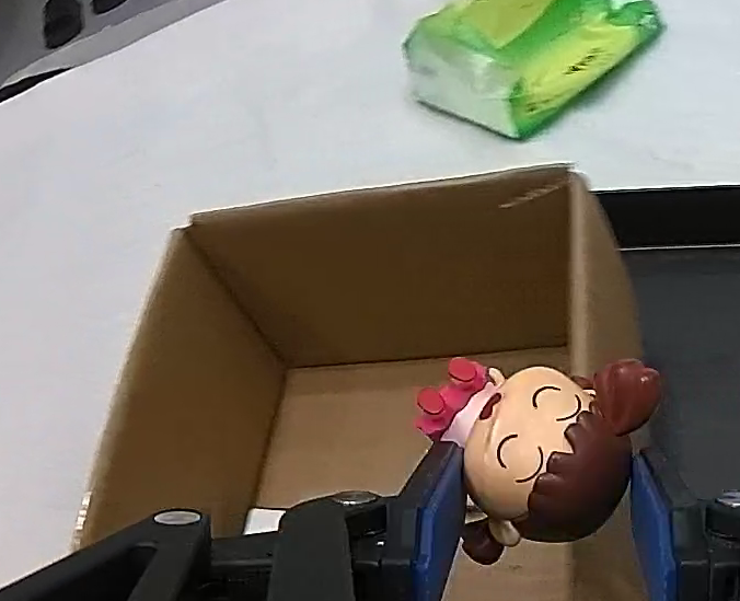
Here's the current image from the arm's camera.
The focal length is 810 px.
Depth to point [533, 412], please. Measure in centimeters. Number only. 12.8
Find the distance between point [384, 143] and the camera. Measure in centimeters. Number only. 45.6
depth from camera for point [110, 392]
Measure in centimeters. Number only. 40.7
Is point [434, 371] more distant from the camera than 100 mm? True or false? True
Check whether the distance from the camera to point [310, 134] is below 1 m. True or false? True
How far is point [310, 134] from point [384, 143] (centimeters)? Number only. 5.7
